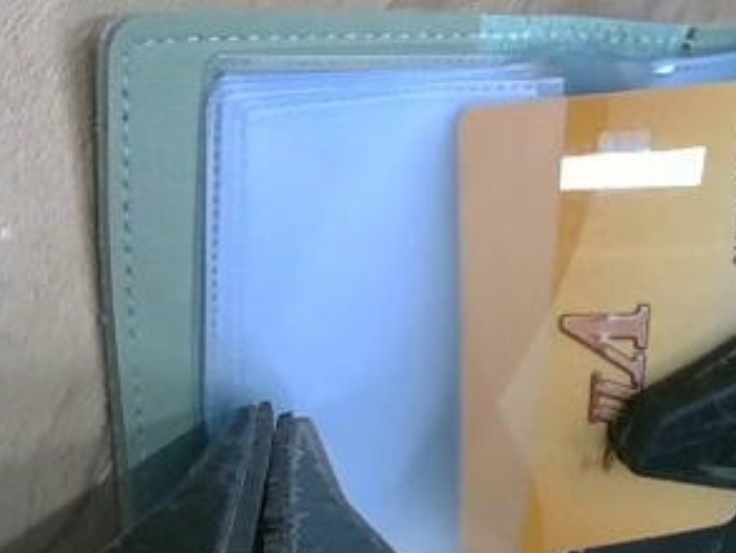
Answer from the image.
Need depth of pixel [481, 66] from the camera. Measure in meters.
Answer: 0.147 m
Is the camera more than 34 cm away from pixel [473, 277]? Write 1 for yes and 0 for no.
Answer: 0
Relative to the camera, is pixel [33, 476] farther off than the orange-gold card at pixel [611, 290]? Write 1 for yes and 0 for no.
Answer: 0
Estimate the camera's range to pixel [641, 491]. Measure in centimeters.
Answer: 17.5 cm
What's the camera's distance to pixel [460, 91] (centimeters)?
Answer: 14.6 cm
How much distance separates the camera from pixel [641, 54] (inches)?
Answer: 6.3 in
